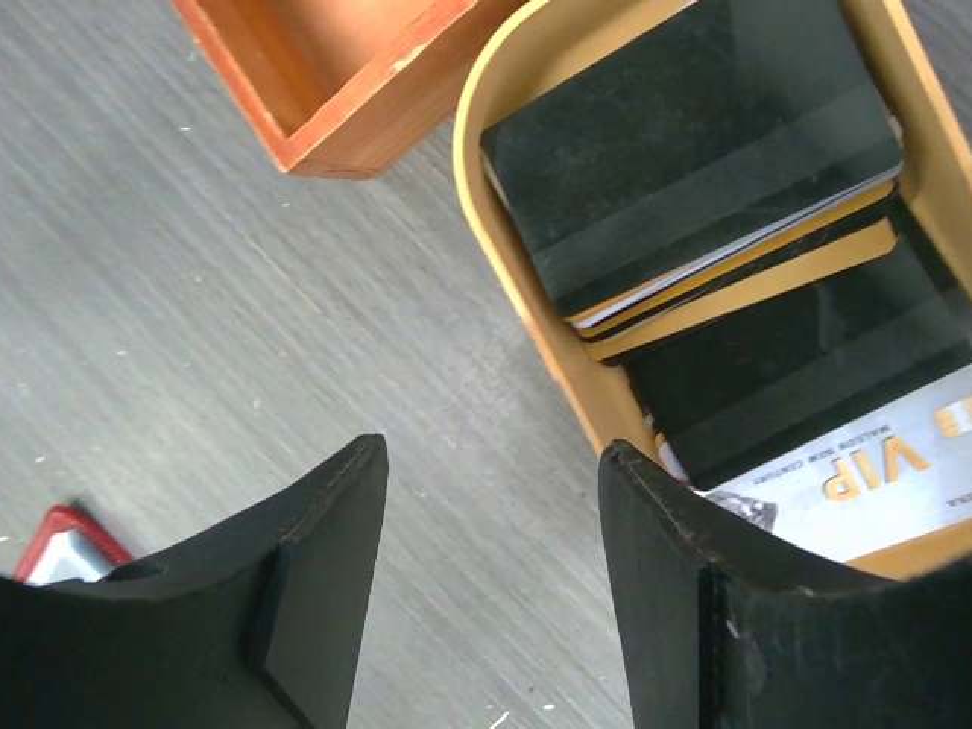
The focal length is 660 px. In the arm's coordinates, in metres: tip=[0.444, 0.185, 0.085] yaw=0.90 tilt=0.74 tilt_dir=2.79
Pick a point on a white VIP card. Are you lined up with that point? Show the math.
White VIP card: pixel (927, 463)
Spot straight below the gripper: (550, 390)
Gap right in the picture ≈ 0.105 m
Gap up in the picture ≈ -0.010 m
Picture right, in the arm's axes = (cos(yaw), sin(yaw)) = (cos(0.90), sin(0.90)) = (0.622, 0.783)
Picture up, in the arm's axes = (-sin(yaw), cos(yaw)) = (-0.783, 0.622)
Move = gap right × picture right + gap up × picture up = 0.105 × (0.622, 0.783) + (-0.010) × (-0.783, 0.622) = (0.073, 0.076) m
New position = tip + move = (0.444, 0.185) + (0.073, 0.076) = (0.517, 0.261) m
Distance to move = √(0.073² + 0.076²) = 0.105 m
Lined up (within 0.02 m)? 0.105 ≥ 0.02, so no
